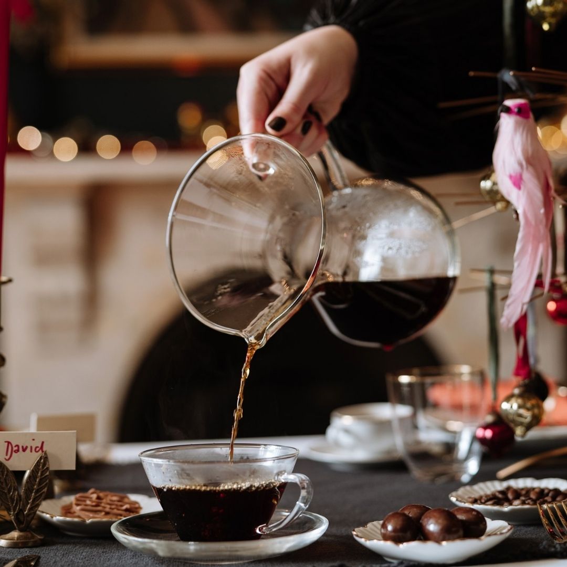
The real-world distance between the drinking glass seen at x=224, y=487 and the plate of chocolate balls seen at x=432, y=533 is approximately 5.4 inches.
Between the plate of waffle cookies seen at x=94, y=511 and the white plate seen at x=432, y=547, the one lying at greater depth is the plate of waffle cookies.
Comparing the glass carafe and the plate of chocolate balls seen at x=432, y=533, the more distant object is the glass carafe.
The plate of waffle cookies seen at x=94, y=511 and the white plate seen at x=432, y=547 are 10.5 inches apart.
Of the spot at x=444, y=292 and the drinking glass seen at x=224, y=487, the more remote from the camera is the spot at x=444, y=292.
The depth at the pink feathered bird ornament seen at x=526, y=199 is 34.3 inches.
In this photo, of the spot at x=325, y=1 and the spot at x=427, y=309, the one closer to the camera is the spot at x=427, y=309.
The camera is separated from the spot at x=51, y=454 by 34.2 inches.
